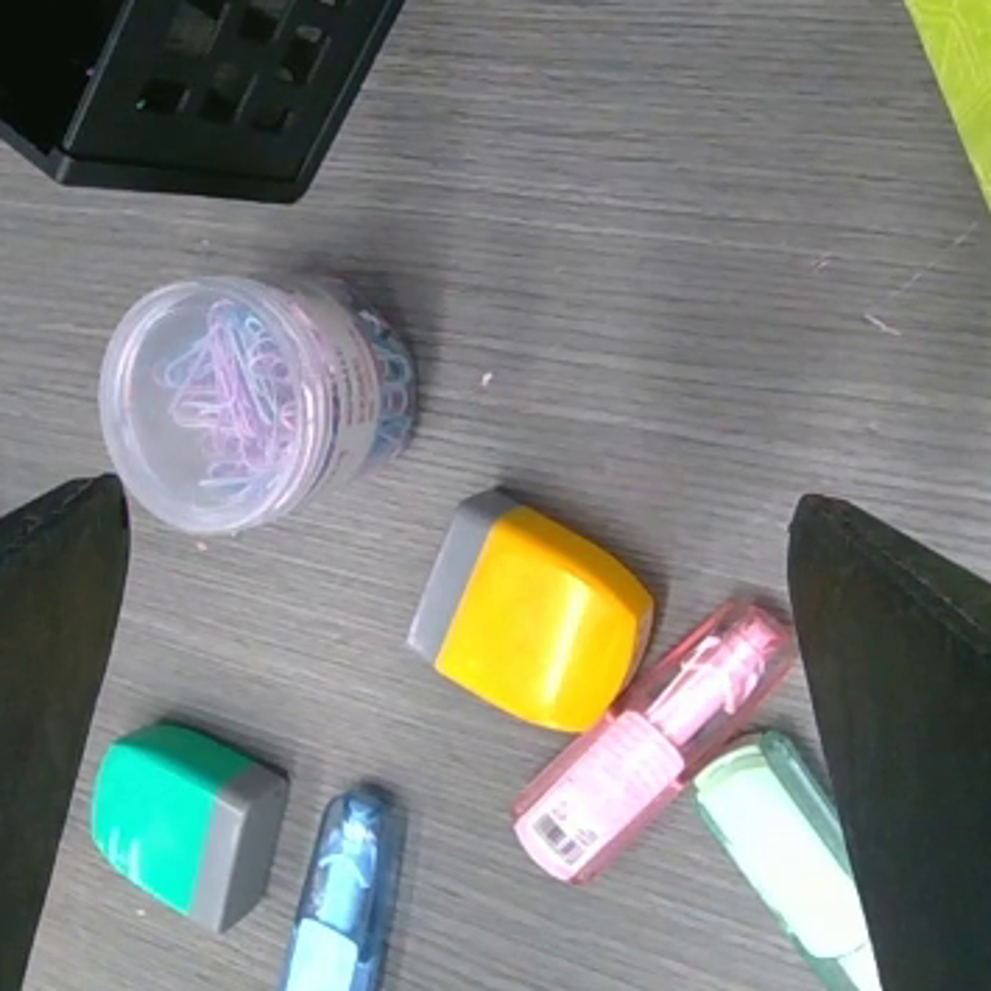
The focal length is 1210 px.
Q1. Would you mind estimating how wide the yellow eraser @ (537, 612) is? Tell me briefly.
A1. I'd put it at 5.3 centimeters.

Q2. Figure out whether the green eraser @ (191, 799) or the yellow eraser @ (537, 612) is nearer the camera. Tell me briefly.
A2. Pretty sure it's the yellow eraser.

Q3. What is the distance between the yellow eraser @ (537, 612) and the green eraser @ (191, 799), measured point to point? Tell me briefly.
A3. They're about 12.1 centimeters apart.

